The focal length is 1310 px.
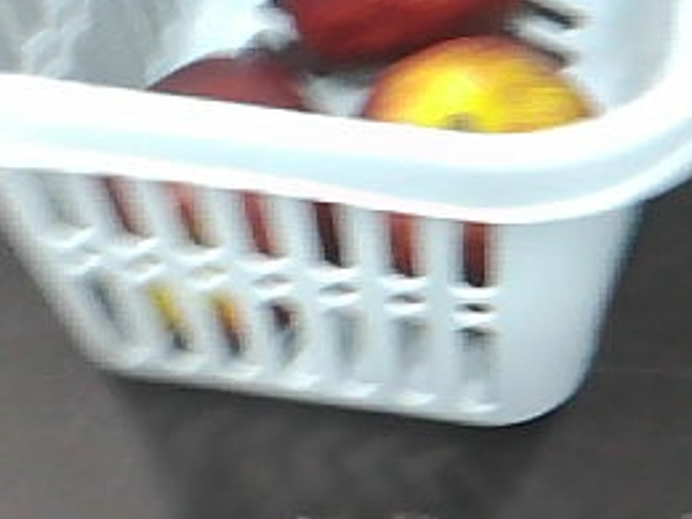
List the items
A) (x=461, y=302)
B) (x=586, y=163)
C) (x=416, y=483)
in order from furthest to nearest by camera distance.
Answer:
(x=416, y=483)
(x=461, y=302)
(x=586, y=163)

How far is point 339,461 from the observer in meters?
0.361

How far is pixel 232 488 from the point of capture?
0.359m

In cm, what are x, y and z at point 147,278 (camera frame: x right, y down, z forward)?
(-4.9, 0.5, 32.7)

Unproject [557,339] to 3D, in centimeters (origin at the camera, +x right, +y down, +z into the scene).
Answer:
(5.1, 1.9, 31.4)

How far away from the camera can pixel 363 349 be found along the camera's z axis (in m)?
0.349

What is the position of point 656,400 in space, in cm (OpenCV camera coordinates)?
(8.5, 3.9, 36.2)

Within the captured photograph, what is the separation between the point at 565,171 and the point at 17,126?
0.344 feet

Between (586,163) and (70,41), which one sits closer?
(586,163)

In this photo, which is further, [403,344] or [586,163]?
[403,344]

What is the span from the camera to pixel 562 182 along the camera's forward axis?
232 millimetres

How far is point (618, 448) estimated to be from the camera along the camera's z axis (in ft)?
1.164

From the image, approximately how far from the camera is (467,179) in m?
0.234

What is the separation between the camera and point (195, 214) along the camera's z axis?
294mm

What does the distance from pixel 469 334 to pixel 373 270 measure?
0.171ft

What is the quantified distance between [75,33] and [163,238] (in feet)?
0.288

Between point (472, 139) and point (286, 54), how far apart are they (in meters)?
0.209

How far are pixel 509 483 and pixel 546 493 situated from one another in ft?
0.034

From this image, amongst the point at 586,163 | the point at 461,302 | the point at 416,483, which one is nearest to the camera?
the point at 586,163

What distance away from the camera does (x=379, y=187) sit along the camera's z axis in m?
0.244

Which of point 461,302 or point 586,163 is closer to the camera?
point 586,163

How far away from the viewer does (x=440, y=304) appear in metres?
0.302

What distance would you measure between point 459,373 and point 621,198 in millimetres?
108
